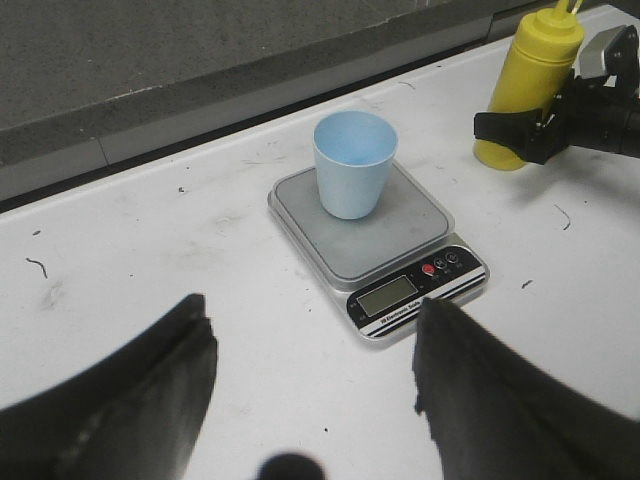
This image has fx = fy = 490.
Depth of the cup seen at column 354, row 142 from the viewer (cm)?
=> Somewhere near 46.1 cm.
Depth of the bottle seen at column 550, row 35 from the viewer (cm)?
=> Somewhere near 45.9 cm.
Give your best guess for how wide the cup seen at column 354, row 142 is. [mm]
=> roughly 64 mm
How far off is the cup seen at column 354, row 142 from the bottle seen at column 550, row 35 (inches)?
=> Estimated: 8.1 in.
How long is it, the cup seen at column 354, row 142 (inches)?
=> around 3.9 in
